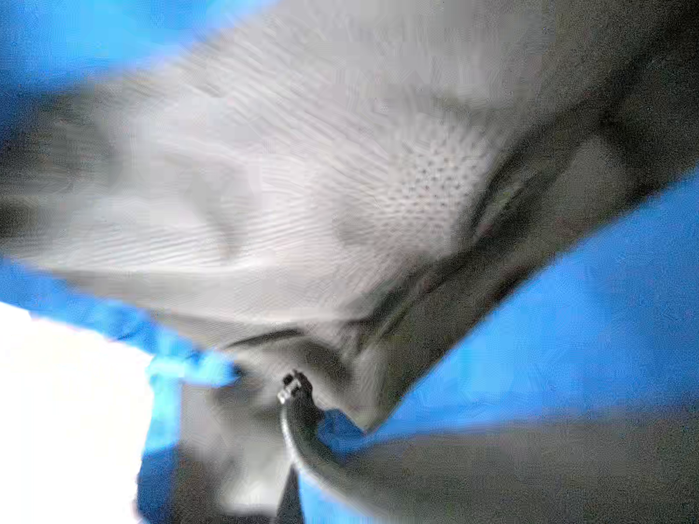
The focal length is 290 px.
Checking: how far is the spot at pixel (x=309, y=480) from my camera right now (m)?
0.066 m or so.

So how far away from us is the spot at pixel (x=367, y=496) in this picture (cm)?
It's 6.2 cm away.

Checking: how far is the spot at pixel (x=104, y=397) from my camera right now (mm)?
Looks like 235 mm.

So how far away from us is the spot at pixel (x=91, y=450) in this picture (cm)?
It's about 23.4 cm away.

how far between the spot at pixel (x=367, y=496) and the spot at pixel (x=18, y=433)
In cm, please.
They're about 45.1 cm apart.

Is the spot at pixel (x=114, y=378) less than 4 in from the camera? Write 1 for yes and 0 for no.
0

